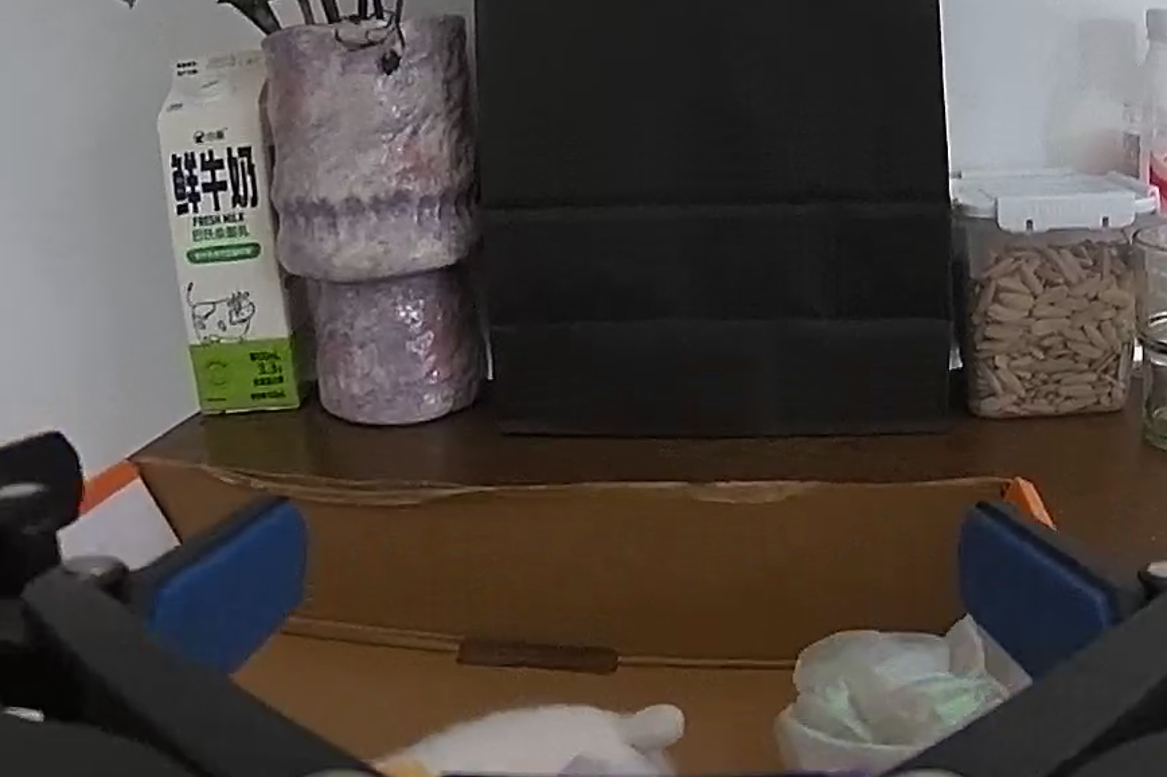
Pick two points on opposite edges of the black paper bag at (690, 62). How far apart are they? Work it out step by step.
Actual size ≈ 24.6 cm
Opposite edges: (478, 68), (939, 55)
Size in pixels = √((939 − 478)² + (68 − 55)²) = 461 px
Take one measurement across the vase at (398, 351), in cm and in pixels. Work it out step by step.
Actual size ≈ 9.0 cm
Opposite edges: (391, 277), (405, 423)
Size in pixels = √((405 − 391)² + (423 − 277)²) = 147 px
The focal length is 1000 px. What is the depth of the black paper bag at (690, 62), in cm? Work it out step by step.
Distance = focal length × actual size / size in pixels = 1000 × 24.6 / 461 = 53.4 cm
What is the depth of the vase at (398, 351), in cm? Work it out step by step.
Distance = focal length × actual size / size in pixels = 1000 × 9.0 / 147 = 61.2 cm
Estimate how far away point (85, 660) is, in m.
0.067
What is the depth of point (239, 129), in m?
0.591
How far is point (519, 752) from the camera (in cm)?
21.9
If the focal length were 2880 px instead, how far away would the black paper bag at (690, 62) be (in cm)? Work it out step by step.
Distance = focal length × actual size / size in pixels = 2880 × 24.6 / 461 = 153.7 cm
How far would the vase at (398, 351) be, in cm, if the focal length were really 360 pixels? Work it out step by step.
Distance = focal length × actual size / size in pixels = 360 × 9.0 / 147 = 22.0 cm
